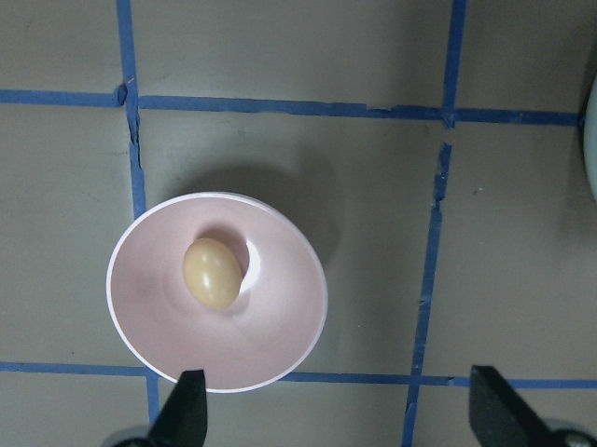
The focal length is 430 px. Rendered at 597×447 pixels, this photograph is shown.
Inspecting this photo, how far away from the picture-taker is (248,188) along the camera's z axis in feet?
1.123

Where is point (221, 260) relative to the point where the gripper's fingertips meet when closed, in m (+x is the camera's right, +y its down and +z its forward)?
(-0.072, -0.031, 0.162)

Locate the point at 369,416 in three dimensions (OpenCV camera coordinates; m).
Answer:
(0.065, 0.181, 0.408)

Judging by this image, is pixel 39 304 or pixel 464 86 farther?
pixel 39 304

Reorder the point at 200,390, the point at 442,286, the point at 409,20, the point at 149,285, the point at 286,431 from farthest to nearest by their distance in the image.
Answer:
the point at 286,431
the point at 442,286
the point at 149,285
the point at 409,20
the point at 200,390

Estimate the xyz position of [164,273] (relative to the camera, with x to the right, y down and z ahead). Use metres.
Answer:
(-0.107, 0.038, 0.340)

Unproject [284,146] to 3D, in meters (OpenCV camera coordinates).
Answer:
(-0.013, -0.060, 0.333)

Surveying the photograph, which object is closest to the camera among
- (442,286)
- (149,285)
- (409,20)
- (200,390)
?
(200,390)

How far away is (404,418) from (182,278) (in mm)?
246

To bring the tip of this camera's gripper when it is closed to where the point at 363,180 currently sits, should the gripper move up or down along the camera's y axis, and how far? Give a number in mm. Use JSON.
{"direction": "up", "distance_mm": 93}

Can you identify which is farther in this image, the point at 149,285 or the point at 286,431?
the point at 286,431

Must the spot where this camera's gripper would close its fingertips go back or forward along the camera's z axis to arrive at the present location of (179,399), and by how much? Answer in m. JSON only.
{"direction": "back", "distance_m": 0.034}

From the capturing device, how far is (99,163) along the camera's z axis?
0.335 m

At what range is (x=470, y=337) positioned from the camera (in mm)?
384

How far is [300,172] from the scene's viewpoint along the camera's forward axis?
33.9cm

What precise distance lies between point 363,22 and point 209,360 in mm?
273

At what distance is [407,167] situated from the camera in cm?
33.8

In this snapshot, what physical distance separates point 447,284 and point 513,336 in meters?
0.082

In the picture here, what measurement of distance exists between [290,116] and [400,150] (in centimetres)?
8.9

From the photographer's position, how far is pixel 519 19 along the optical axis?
30.8 cm

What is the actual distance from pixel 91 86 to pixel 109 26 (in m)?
0.044

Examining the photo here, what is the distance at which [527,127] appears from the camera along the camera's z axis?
0.330 metres

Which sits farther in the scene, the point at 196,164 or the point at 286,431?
the point at 286,431

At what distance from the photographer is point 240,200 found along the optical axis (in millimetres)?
271

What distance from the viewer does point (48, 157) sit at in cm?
33.3

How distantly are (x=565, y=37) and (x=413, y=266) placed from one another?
0.667 feet

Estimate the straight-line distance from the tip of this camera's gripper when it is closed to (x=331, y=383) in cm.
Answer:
25.3
